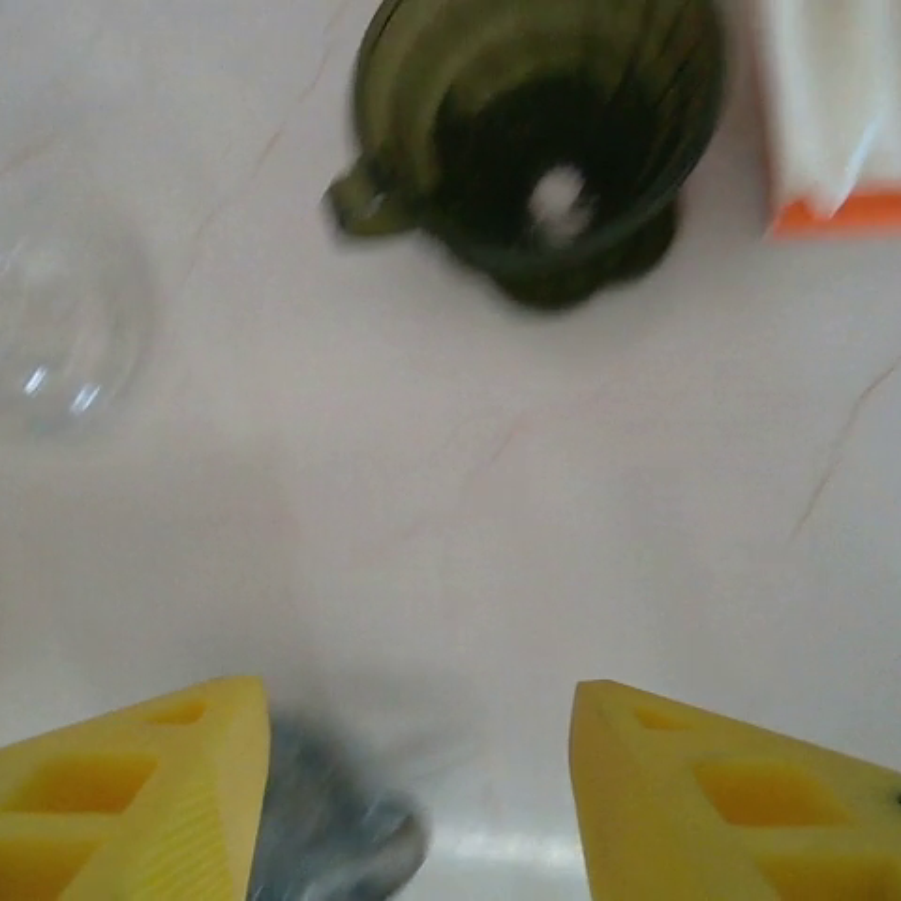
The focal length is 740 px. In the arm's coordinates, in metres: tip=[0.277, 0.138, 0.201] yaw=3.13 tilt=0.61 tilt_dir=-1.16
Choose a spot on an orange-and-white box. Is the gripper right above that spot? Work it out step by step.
Orange-and-white box: pixel (873, 113)
Spot straight below the gripper: (557, 583)
Gap right in the picture: about 0.094 m
Gap up in the picture: about 0.139 m
Picture right, in the arm's axes = (cos(yaw), sin(yaw)) = (cos(3.13), sin(3.13)) = (-1.000, 0.012)
Picture up, in the arm's axes = (-sin(yaw), cos(yaw)) = (-0.012, -1.000)
Move = gap right * picture right + gap up * picture up = 0.094 * (-1.000, 0.012) + 0.139 * (-0.012, -1.000) = (-0.096, -0.138) m
Goal = tip + move = (0.277, 0.138) + (-0.096, -0.138) = (0.181, 0.000) m
Distance to move = sqrt((-0.096)^2 + (-0.138)^2) = 0.168 m
Lined up (within 0.02 m)? 0.168 >= 0.02, so no
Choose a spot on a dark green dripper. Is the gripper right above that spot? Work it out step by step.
Dark green dripper: pixel (549, 136)
Spot straight below the gripper: (557, 583)
Gap right in the picture: about 0.000 m
Gap up in the picture: about 0.164 m
Picture right, in the arm's axes = (cos(yaw), sin(yaw)) = (cos(3.13), sin(3.13)) = (-1.000, 0.012)
Picture up, in the arm's axes = (-sin(yaw), cos(yaw)) = (-0.012, -1.000)
Move = gap right * picture right + gap up * picture up = 0.000 * (-1.000, 0.012) + 0.164 * (-0.012, -1.000) = (-0.002, -0.164) m
Goal = tip + move = (0.277, 0.138) + (-0.002, -0.164) = (0.275, -0.026) m
Distance to move = sqrt((-0.002)^2 + (-0.164)^2) = 0.164 m
Lined up (within 0.02 m)? 0.164 >= 0.02, so no
